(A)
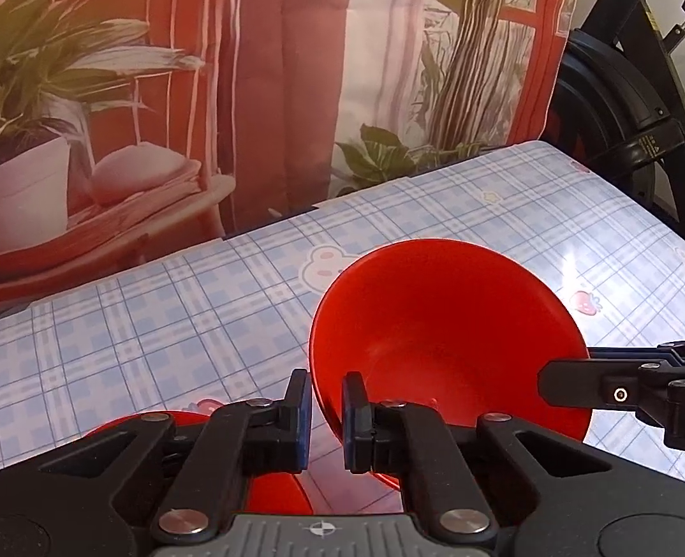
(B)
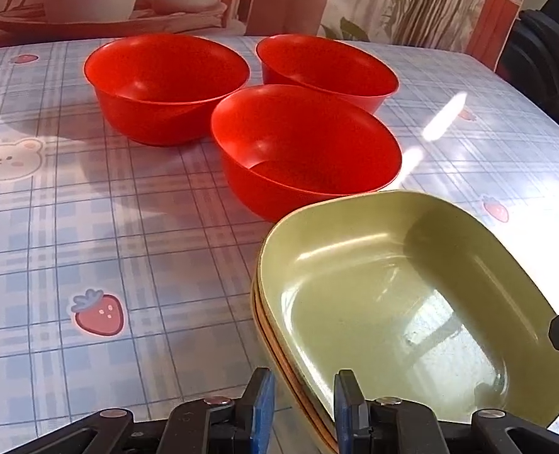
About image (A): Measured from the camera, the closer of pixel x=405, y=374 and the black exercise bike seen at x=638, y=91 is pixel x=405, y=374.
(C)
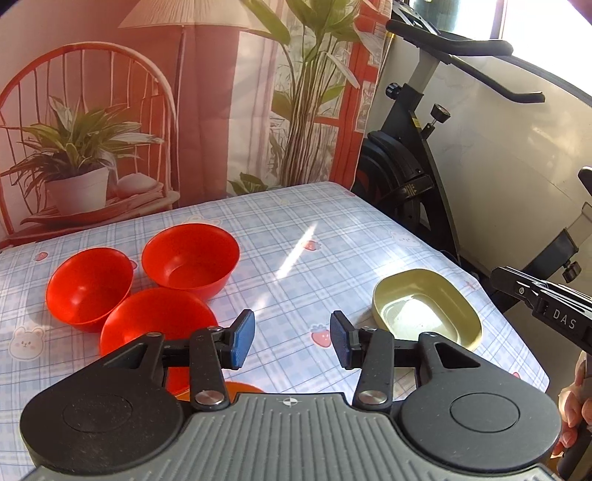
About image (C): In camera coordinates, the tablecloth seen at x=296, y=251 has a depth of 40.9 centimetres.
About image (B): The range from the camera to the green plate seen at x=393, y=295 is 22.7 centimetres.
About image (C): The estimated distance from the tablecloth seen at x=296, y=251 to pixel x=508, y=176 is 80.3 centimetres.
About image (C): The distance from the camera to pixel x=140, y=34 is 30.7 centimetres.
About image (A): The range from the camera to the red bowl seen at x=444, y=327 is 20.8 centimetres.
